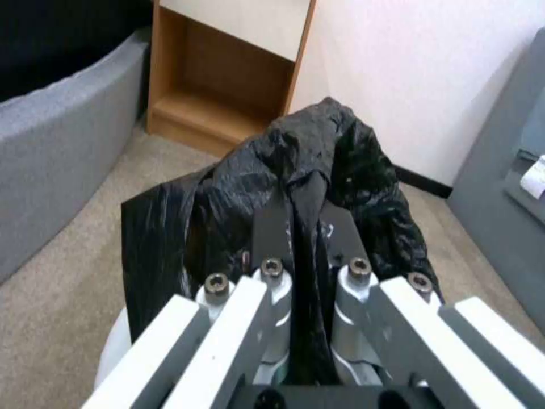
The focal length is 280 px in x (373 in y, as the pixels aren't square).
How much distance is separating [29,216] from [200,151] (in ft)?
1.587

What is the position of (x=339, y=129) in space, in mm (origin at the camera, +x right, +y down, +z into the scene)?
(39, -32, 162)

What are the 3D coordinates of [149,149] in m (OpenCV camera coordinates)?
(-0.351, -0.117, 0.795)

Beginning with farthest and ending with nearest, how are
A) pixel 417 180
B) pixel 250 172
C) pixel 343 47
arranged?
1. pixel 417 180
2. pixel 343 47
3. pixel 250 172

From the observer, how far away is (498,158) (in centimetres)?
104.2

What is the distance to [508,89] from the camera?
3.535 feet

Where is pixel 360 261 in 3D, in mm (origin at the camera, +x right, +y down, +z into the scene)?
(29, 14, 90)

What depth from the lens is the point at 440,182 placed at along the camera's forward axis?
1251mm

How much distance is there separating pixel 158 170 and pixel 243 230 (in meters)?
0.683

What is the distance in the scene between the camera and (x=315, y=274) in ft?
0.334

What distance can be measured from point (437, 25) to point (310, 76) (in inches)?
19.14

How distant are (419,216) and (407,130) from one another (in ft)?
0.954

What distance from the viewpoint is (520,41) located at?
1.047m

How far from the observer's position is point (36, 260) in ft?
1.540

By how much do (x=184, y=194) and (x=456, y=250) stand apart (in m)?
1.097

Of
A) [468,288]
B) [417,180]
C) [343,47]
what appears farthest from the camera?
[417,180]

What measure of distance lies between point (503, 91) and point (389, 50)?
1.592 ft

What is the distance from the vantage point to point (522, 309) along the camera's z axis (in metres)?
0.835

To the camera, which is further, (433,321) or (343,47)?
(343,47)

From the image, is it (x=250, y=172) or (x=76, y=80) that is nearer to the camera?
(x=250, y=172)

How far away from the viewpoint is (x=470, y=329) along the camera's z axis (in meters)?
0.071

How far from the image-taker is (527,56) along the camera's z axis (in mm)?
1029

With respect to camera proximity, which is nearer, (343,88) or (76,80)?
(76,80)
